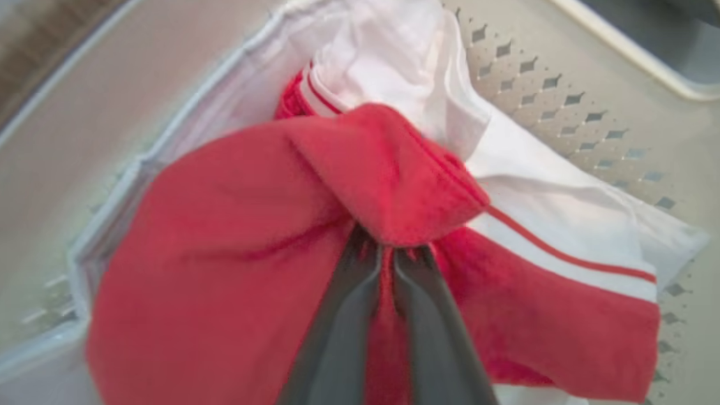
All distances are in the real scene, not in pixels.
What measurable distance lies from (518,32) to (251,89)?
11.0cm

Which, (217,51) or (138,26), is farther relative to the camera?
(217,51)

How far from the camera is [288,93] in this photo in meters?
0.150

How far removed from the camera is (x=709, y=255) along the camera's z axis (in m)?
0.133

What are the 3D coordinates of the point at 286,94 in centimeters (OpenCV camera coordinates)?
(-3.2, -4.7, 15.0)

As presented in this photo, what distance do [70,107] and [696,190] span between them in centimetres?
22.2

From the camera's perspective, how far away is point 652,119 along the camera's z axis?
12.9cm

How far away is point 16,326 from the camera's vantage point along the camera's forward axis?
0.325 feet

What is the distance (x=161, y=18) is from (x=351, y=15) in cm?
6.8

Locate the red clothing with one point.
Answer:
[224,274]

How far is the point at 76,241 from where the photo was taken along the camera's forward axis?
0.106 meters

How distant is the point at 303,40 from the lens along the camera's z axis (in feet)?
0.454

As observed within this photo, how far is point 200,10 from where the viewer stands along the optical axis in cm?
10.3

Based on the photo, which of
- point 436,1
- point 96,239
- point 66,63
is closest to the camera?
point 66,63

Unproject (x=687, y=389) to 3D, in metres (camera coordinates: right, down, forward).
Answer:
(0.130, 0.075, 0.122)

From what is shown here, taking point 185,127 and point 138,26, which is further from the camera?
point 185,127

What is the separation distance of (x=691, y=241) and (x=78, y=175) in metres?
0.232

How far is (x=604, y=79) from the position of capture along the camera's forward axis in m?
0.129
